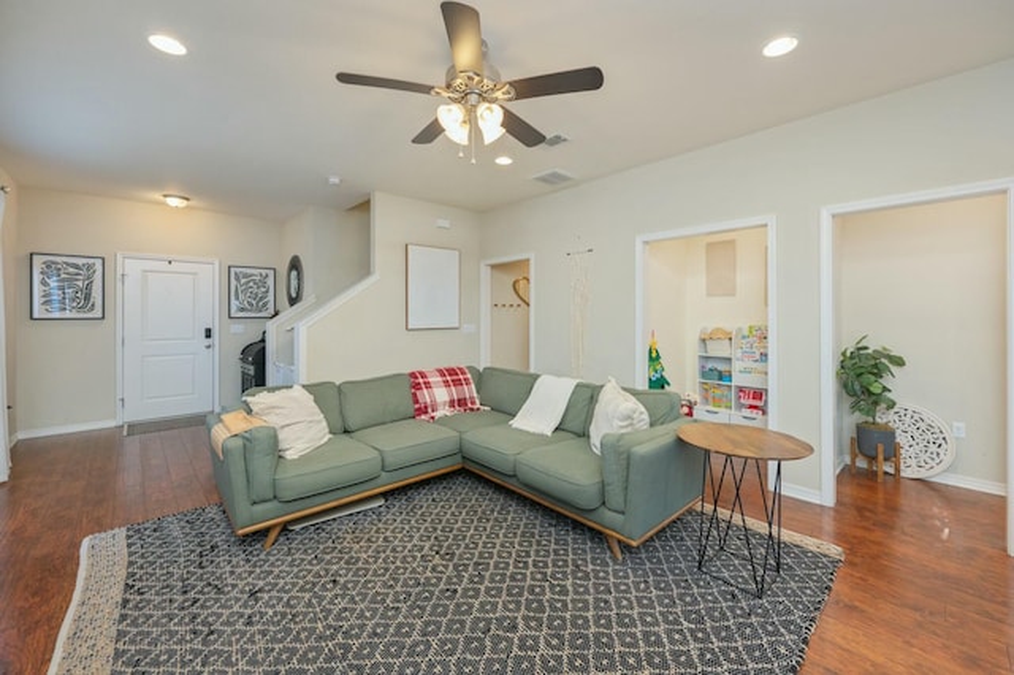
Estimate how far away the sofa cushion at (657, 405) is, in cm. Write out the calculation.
Opposite edges: (627, 391), (678, 394)
Actual size ~ 35.4 cm
Size in the image = sqrt((678 - 627)**2 + (394 - 391)**2) = 51 px
Focal length ~ 430 px
Distance from the camera = focal length * actual size / size in the image = 430 * 35.4 / 51 = 298.5 cm
